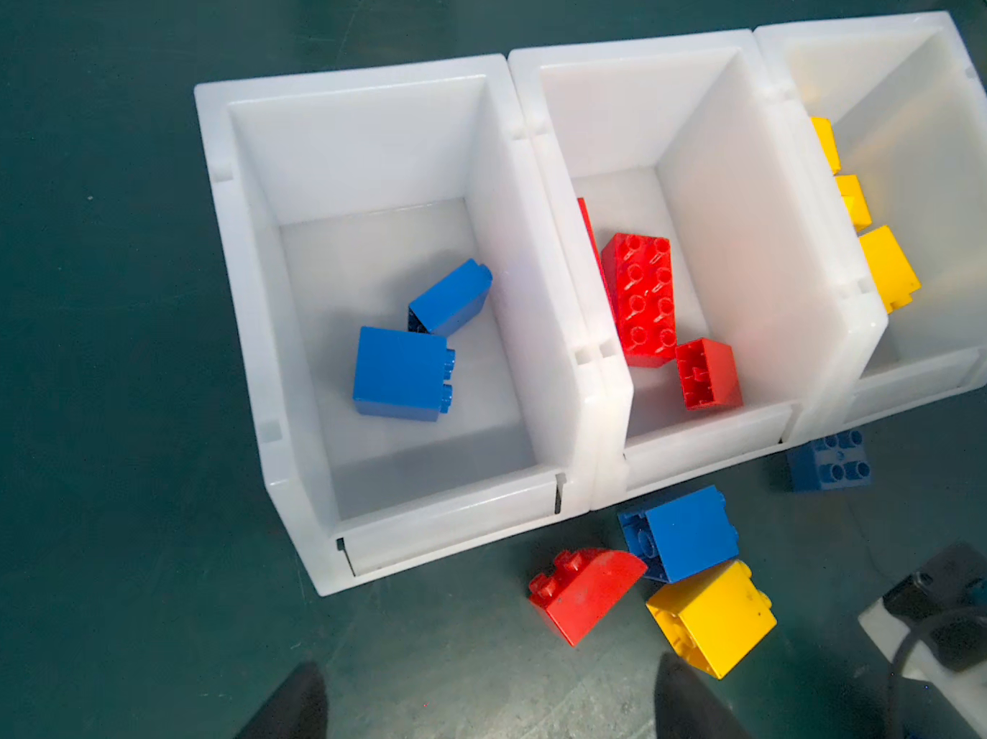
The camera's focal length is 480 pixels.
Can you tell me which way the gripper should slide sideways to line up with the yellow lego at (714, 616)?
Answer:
right
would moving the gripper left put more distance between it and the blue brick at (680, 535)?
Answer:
Yes.
